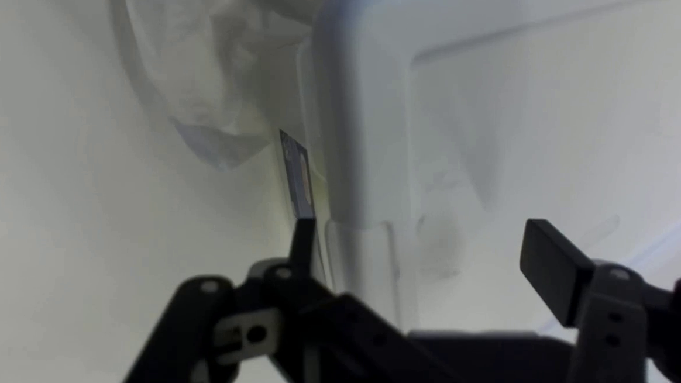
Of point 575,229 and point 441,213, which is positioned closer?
point 441,213

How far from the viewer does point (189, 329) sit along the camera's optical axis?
94 mm

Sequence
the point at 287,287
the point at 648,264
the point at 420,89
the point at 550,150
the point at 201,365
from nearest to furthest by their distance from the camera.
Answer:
the point at 201,365 < the point at 287,287 < the point at 420,89 < the point at 550,150 < the point at 648,264

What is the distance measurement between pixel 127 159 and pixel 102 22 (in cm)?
6.1

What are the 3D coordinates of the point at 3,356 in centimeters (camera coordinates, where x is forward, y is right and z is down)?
(20.1, -15.8, 7.7)

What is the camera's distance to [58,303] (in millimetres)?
208

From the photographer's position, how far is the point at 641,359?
0.269 ft

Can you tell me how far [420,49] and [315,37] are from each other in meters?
0.035

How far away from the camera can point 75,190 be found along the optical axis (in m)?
0.198

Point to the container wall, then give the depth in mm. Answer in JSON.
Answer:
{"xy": [367, 148], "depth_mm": 134}

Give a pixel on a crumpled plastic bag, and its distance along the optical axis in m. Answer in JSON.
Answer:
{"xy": [201, 64], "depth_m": 0.210}

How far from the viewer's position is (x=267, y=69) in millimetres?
226

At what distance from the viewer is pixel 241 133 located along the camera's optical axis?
23.0 centimetres

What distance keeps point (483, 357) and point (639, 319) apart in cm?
3.6

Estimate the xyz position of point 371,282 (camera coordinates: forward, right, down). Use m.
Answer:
(0.153, 0.011, 0.032)

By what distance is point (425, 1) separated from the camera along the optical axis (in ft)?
0.429

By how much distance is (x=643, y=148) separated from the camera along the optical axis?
269 millimetres

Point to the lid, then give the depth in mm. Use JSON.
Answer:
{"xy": [517, 123], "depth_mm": 191}

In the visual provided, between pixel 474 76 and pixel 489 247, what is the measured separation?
8.4 cm

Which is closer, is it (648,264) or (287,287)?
(287,287)
